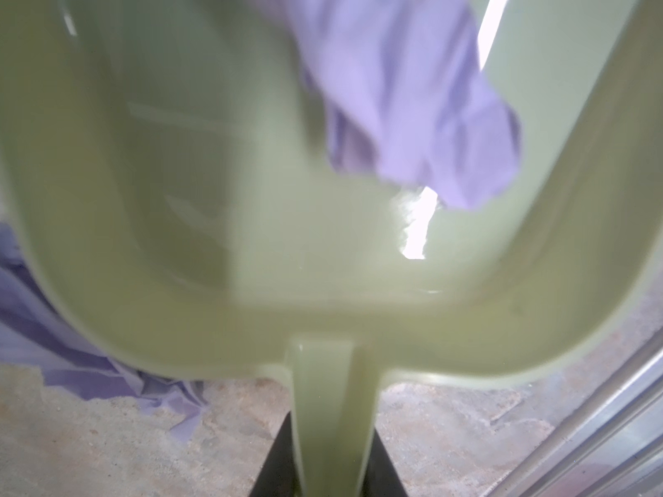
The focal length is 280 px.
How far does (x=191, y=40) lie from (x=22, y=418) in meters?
0.17

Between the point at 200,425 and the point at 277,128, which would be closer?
the point at 277,128

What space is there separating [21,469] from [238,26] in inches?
9.24

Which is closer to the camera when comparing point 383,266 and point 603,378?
point 383,266

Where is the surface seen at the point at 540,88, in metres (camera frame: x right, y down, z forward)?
(0.047, -0.034, 0.067)

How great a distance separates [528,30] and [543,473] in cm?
18.1

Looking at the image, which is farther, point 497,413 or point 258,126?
point 497,413

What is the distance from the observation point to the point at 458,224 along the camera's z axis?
7.6cm

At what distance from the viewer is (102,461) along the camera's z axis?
13.7 centimetres

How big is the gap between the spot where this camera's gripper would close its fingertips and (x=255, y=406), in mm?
40

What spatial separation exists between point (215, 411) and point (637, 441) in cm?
19.0

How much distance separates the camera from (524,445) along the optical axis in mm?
132

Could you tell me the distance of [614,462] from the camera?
0.437 ft

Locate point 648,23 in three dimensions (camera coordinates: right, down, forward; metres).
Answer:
(0.066, -0.044, 0.064)

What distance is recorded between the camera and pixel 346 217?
7.6cm

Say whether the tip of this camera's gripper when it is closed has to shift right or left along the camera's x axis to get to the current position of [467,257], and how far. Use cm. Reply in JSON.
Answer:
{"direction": "right", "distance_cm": 4.3}

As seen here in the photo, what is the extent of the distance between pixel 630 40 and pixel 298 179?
7.7cm

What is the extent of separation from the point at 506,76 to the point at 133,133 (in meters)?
0.09

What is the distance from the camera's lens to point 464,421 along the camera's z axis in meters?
0.12

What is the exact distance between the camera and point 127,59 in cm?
6.6

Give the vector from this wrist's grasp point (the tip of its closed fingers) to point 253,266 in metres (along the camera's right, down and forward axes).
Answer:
(-0.020, -0.051, -0.007)

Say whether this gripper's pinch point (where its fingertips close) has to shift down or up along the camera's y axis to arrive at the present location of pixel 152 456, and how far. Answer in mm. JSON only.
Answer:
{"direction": "down", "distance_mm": 44}

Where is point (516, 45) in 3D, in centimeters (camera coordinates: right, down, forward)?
(4.0, -4.1, 6.4)

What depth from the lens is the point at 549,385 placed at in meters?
0.11

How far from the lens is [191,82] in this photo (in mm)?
68
